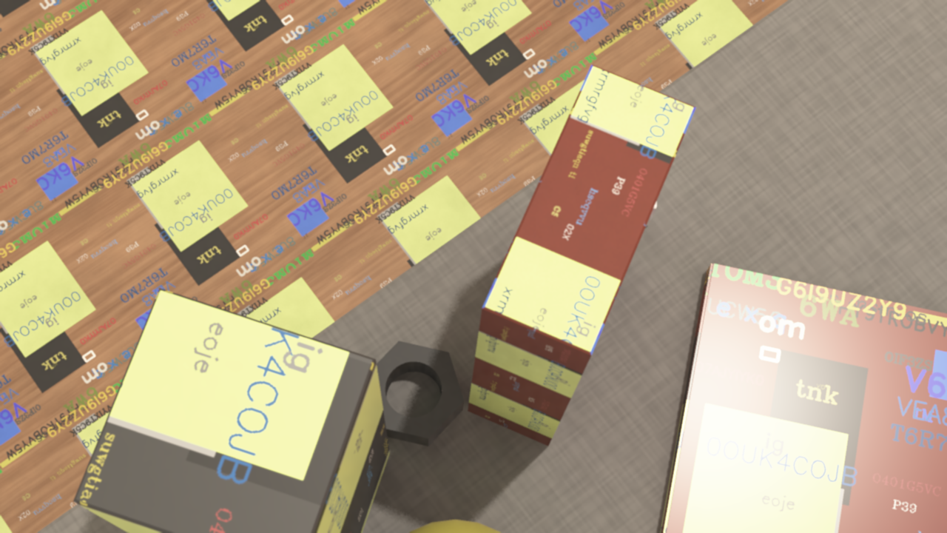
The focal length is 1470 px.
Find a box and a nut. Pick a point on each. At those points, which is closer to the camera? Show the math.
Box: pixel (573, 252), depth: about 48.2 cm
Nut: pixel (430, 366), depth: about 62.9 cm
Depths: 48.2 < 62.9
Closer to the camera: box
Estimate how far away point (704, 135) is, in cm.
68.6
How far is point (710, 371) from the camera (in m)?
0.64
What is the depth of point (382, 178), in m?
1.42
